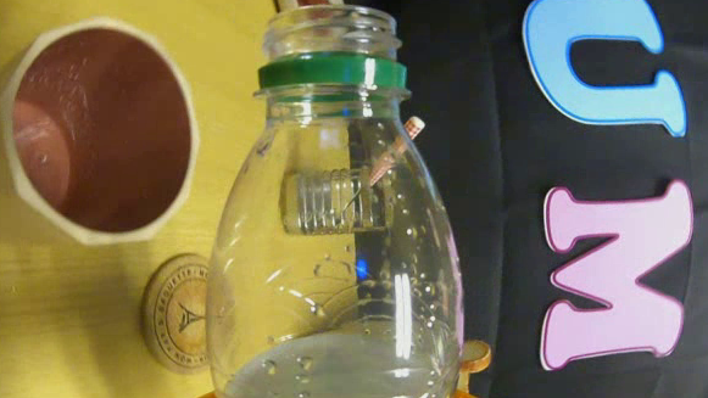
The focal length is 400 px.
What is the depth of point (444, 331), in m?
0.087
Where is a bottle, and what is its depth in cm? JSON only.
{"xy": [335, 282], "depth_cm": 7.9}
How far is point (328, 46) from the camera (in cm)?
7.8
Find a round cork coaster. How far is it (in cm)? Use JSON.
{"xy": [178, 285], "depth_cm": 25.8}
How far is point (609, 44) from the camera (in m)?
0.532
